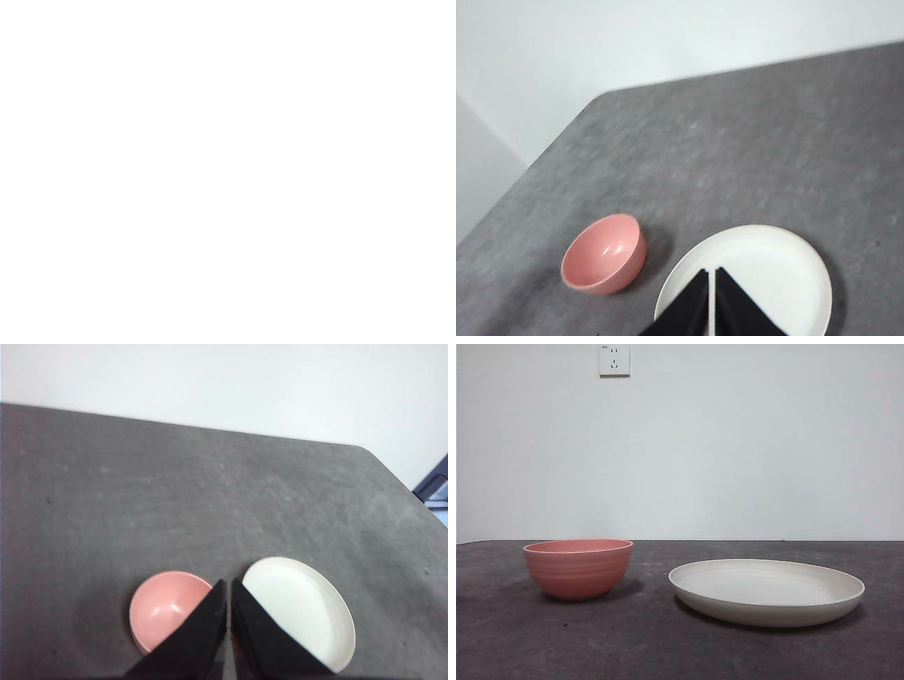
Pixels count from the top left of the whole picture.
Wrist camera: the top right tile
From the end effector fingertips to the plate at (770, 279) it is 32 cm.
